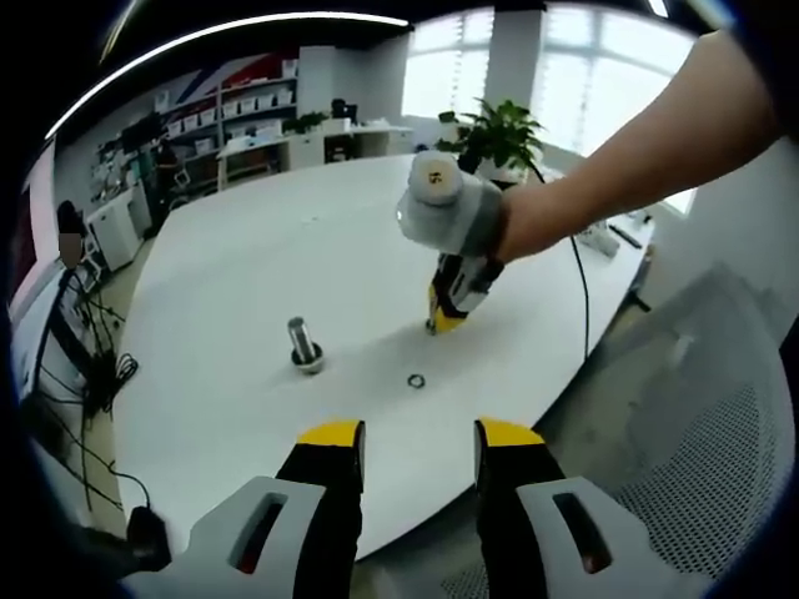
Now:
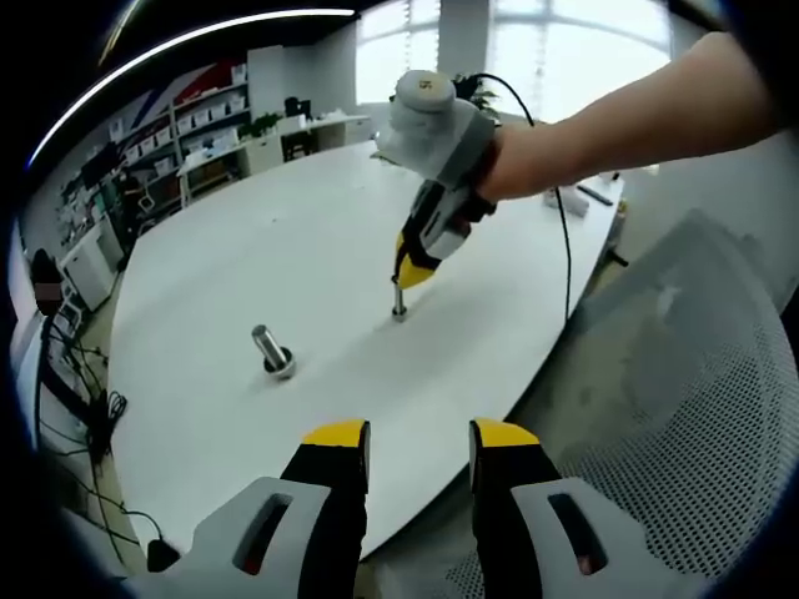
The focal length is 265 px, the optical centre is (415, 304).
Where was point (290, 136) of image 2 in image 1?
[333, 138]
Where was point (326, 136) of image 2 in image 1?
[369, 143]
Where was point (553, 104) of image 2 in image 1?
[593, 139]
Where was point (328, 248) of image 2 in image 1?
[367, 255]
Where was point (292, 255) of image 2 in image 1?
[331, 255]
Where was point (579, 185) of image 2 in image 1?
[612, 225]
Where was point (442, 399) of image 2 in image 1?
[463, 414]
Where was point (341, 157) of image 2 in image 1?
[382, 168]
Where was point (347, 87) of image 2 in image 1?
[395, 97]
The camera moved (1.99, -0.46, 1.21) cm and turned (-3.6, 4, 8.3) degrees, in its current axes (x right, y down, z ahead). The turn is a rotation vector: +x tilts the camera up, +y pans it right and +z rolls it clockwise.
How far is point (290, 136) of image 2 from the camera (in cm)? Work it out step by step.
Same point in image 1: (333, 138)
Lens distortion: too large to triangulate
Depth by eye ≈ 267.6 cm
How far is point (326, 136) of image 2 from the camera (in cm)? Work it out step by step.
Same point in image 1: (369, 143)
Lens distortion: too large to triangulate
Depth by eye ≈ 273.6 cm
